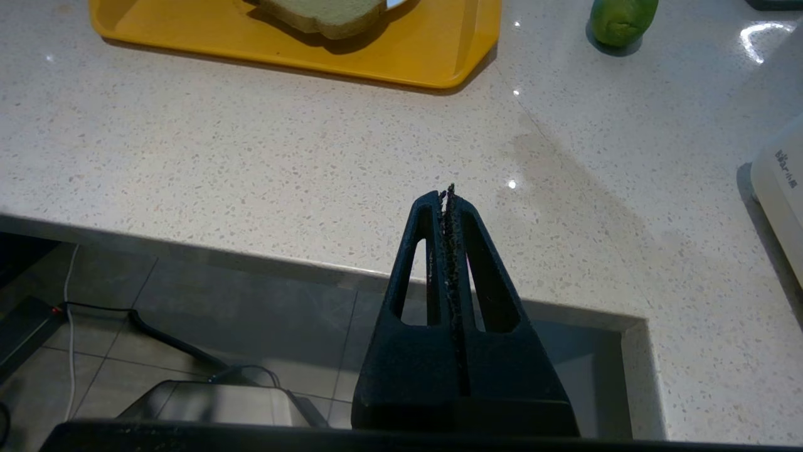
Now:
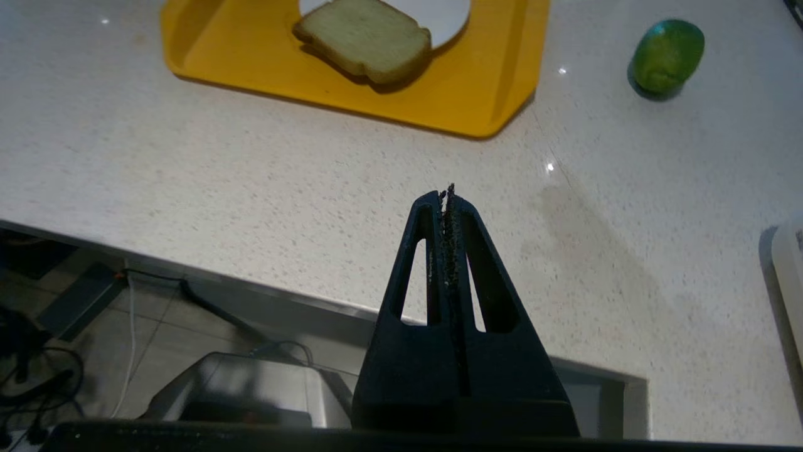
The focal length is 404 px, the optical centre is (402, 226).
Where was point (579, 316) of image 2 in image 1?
[567, 258]
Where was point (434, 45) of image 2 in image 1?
[390, 5]
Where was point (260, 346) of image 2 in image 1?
[219, 373]
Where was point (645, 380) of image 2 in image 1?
[644, 320]
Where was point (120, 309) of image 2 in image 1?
[57, 348]
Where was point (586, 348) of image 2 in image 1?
[578, 290]
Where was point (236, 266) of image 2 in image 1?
[174, 230]
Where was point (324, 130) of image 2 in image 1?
[275, 88]
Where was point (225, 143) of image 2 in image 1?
[162, 104]
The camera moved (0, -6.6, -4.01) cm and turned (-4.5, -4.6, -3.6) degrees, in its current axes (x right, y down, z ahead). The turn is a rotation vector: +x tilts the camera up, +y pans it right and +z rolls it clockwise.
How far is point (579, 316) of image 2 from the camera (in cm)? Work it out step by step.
Same point in image 1: (567, 258)
Lens distortion: small
Without the rotation = (567, 258) rotated by (4.5, 4.6, 3.6) degrees = (604, 238)
Shift in y = 238 - 316 = -78 px
Pixels from centre = 238 - 226 = 12 px
Depth = (focal length * move down - pixels from centre * move ahead) / shift = (404 * (-6.6) - 12 * (-4.01)) / (-78) = (-2666.4 - (-48.12)) / (-78) = -2618.28 / (-78) = 33.6 cm
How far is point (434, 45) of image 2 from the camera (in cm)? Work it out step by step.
Same point in image 1: (390, 5)
Lens distortion: small
Without the rotation = (390, 5) rotated by (4.5, 4.6, 3.6) degrees = (438, -38)
Shift in y = -38 - 45 = -83 px
Pixels from centre = -38 - 226 = -264 px
Depth = (focal length * move down - pixels from centre * move ahead) / shift = (404 * (-6.6) - (-264) * (-4.01)) / (-83) = (-2666.4 - 1058.64) / (-83) = -3725.04 / (-83) = 44.9 cm
